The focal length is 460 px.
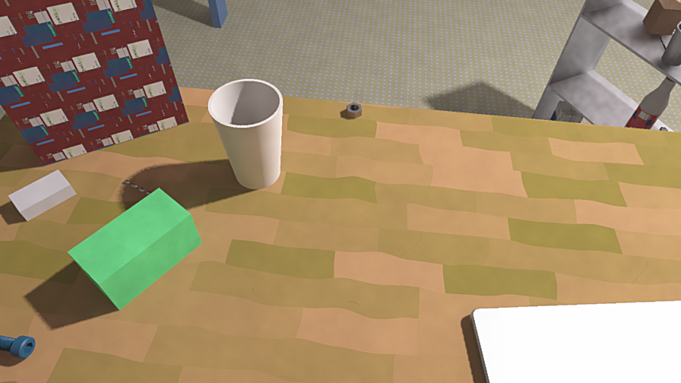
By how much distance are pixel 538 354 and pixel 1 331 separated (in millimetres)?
492

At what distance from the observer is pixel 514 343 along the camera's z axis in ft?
1.380

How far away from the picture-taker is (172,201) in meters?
0.462

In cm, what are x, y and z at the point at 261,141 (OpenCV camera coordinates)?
(-8.1, -5.1, 47.4)

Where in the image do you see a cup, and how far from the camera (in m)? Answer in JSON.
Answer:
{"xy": [250, 141], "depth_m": 0.468}

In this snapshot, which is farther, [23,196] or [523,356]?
[23,196]

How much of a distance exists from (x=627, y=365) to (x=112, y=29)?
593 mm

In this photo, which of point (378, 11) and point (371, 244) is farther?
point (378, 11)

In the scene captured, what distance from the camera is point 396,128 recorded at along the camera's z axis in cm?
61.1

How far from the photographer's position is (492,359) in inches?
16.16

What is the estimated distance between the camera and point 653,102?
1239 millimetres

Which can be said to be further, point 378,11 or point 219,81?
point 378,11

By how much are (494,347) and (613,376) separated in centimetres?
10.3

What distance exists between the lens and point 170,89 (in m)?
0.562

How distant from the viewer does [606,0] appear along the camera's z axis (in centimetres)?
132.2

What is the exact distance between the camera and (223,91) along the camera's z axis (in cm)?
49.0

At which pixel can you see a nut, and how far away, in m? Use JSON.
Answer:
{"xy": [356, 108], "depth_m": 0.628}

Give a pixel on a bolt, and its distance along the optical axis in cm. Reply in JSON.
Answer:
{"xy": [17, 346], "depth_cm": 40.2}

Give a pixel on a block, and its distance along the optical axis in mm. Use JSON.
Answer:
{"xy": [137, 247], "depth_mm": 428}

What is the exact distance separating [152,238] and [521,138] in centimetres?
46.1

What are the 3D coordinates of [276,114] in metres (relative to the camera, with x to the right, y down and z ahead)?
(-0.064, -0.077, 0.462)
